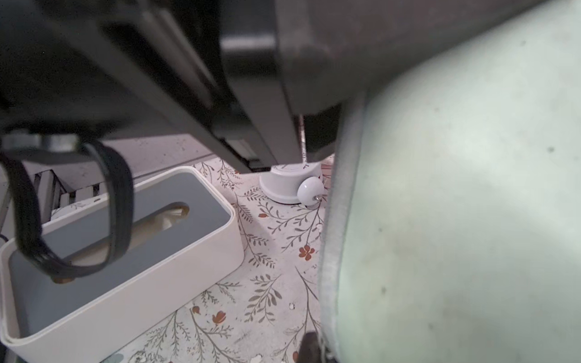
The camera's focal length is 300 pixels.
Who's closer to the camera, the box at (138,304) or point (281,276)?
Answer: the box at (138,304)
Could you estimate how far point (201,221) is from the camera? In centimetres, please.
Answer: 31.2cm
Find the depth of point (57,229). In centimetres, please.
Answer: 32.2cm
Depth estimate for point (36,354), please. In centimetres, please.
Answer: 23.8cm
Is point (161,356) further back in the scene than point (461,171)?
Answer: yes
Say the depth of point (192,362). In centimetres, please.
Answer: 26.5cm
